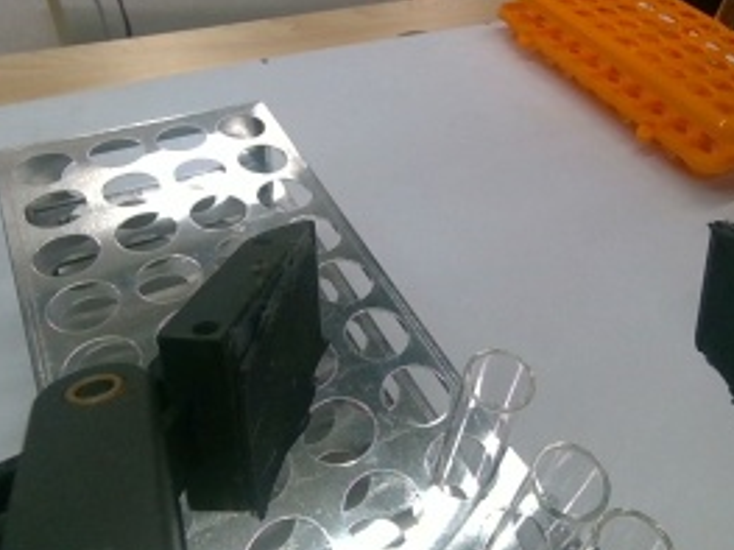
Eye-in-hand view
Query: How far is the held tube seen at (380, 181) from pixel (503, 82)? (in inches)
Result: not in this picture
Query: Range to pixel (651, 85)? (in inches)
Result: 14.4
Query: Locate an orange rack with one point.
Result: (668, 57)
